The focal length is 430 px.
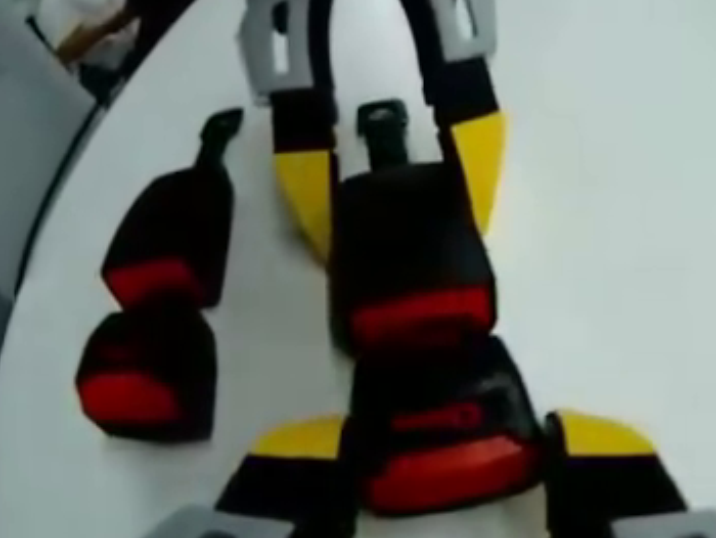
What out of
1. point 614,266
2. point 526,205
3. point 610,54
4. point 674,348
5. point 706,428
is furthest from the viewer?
point 610,54

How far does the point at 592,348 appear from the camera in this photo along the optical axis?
5.15 inches

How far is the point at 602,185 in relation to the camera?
175mm

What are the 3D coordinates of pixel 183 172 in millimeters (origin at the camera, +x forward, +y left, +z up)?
(195, 86, 44)

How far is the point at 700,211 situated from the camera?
153mm

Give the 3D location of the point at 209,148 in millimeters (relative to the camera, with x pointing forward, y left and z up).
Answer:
(235, 88, 67)

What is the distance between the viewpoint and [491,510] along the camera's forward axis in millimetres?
108

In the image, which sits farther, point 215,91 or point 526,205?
point 215,91

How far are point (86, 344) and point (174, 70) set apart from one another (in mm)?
318

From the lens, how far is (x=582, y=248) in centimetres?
15.7

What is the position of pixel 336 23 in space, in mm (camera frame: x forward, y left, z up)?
(356, 28, 225)

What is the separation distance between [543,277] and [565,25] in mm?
275

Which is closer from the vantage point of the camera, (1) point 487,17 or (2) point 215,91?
(1) point 487,17

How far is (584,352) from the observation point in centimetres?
13.0

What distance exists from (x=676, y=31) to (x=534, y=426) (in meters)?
0.399

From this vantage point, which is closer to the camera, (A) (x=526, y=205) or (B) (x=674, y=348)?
(B) (x=674, y=348)

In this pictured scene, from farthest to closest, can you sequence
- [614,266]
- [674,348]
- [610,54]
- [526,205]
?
1. [610,54]
2. [526,205]
3. [614,266]
4. [674,348]

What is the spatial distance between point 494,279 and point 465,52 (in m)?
0.083

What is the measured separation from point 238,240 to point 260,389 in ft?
0.249

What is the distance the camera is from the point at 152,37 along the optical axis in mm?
982

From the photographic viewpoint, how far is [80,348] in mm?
173

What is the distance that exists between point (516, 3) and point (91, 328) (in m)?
0.428

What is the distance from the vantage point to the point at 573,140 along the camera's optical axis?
0.198m
